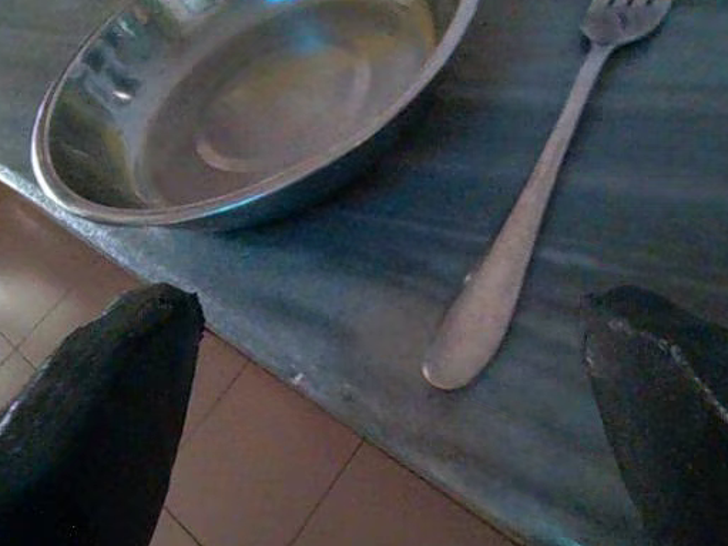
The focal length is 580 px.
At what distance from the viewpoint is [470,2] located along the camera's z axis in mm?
153

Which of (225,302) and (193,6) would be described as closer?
(225,302)

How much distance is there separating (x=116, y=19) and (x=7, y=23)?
0.193 meters

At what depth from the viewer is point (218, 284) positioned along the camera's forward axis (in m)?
0.173

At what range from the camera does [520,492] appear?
0.111 metres

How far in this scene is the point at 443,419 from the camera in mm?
125

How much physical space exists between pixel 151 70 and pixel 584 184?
0.176 metres

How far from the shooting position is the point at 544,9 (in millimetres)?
184

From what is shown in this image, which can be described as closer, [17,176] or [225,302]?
[225,302]

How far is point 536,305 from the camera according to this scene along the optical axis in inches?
5.17

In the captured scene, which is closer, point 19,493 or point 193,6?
point 19,493

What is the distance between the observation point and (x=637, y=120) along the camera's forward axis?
0.149 m

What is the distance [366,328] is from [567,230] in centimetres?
5.5

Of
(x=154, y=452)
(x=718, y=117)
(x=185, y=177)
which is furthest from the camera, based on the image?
(x=185, y=177)

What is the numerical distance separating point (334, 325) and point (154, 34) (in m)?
0.156

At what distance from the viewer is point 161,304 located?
0.085 meters

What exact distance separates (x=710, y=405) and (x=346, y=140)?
0.325 feet

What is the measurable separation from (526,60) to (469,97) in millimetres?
21

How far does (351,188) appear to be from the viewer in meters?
0.173

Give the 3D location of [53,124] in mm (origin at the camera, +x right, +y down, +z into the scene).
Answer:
(-108, -52, 203)

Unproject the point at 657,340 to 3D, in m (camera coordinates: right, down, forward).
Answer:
(0.038, 0.009, 0.074)

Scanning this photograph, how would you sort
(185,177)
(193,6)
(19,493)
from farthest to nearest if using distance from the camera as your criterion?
(193,6)
(185,177)
(19,493)

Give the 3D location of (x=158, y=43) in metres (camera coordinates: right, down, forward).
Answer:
(-0.082, -0.092, 0.233)
